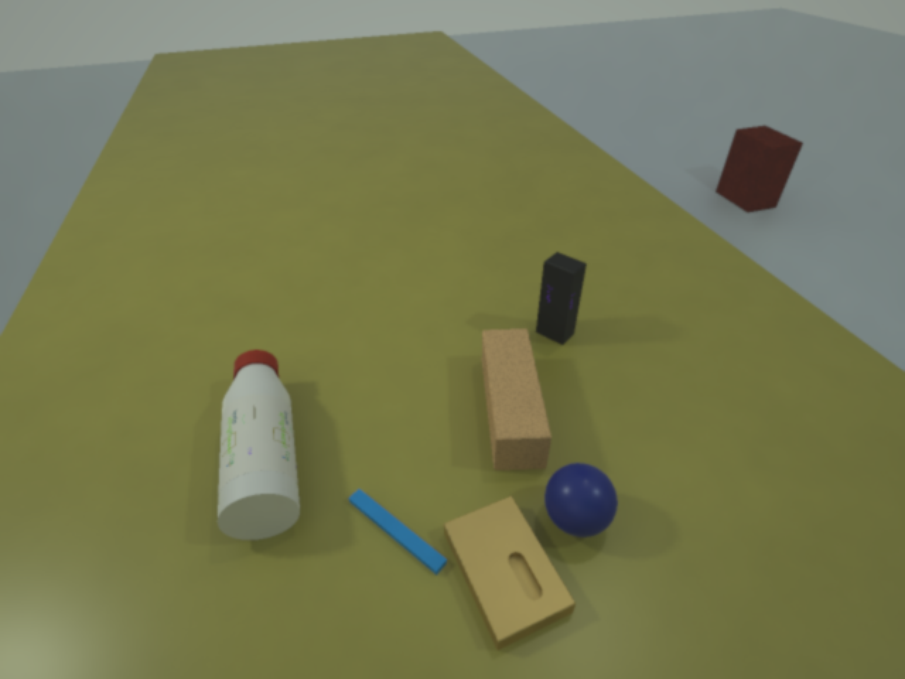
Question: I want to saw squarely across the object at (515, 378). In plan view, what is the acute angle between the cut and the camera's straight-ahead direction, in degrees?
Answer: 88°.

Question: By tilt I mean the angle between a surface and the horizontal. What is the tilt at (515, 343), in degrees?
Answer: 0°.

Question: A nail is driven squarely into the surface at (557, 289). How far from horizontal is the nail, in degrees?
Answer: 0°.

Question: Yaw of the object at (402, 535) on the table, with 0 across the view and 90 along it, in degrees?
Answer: 40°.

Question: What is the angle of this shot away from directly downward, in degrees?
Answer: 49°.

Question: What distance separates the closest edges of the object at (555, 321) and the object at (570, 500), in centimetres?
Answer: 13 cm.

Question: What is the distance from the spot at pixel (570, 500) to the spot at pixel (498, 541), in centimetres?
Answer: 5 cm.

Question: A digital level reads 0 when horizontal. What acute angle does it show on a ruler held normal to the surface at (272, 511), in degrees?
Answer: 0°.

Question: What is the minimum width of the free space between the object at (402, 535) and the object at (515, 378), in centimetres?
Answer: 6 cm.

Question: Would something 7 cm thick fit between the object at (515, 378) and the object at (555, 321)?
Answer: No.

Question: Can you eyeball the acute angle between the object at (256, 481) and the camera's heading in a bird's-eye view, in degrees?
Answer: 16°.

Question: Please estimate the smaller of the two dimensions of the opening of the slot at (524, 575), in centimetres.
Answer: 1 cm.

